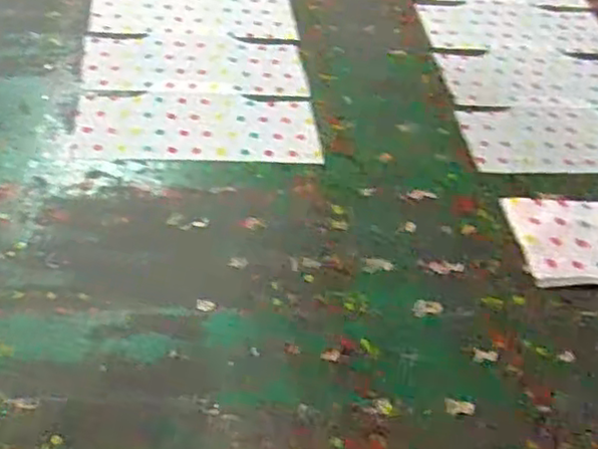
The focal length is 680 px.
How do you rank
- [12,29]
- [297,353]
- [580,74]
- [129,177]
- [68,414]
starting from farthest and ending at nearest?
[580,74]
[12,29]
[129,177]
[297,353]
[68,414]

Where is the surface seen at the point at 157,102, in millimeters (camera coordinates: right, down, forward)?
(-176, -150, 813)

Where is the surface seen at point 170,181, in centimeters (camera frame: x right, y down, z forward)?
(-14.4, -4.8, 73.8)

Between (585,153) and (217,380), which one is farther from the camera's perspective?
(585,153)

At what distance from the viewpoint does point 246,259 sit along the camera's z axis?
2.271 ft

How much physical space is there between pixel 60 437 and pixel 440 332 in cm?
37.3

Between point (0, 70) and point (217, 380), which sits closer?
point (217, 380)

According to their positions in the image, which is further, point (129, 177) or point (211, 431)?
point (129, 177)

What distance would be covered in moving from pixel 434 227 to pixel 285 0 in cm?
44.8

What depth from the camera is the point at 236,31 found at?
945mm

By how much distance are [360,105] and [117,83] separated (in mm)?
314

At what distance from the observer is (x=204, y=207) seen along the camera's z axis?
723 mm

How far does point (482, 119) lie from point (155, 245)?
48.4 centimetres

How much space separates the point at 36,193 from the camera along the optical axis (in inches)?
27.20

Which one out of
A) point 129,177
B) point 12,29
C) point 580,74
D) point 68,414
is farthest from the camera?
point 580,74

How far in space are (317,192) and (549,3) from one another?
66.1 cm

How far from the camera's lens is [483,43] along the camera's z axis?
1.055 metres

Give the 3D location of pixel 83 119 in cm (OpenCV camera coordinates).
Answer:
(-25.7, -12.6, 77.4)

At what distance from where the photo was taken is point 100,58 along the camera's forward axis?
2.759ft

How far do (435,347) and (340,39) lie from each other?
482 millimetres

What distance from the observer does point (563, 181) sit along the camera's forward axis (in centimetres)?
87.5

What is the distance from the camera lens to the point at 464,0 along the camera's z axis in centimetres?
111.4

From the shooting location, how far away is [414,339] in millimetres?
688
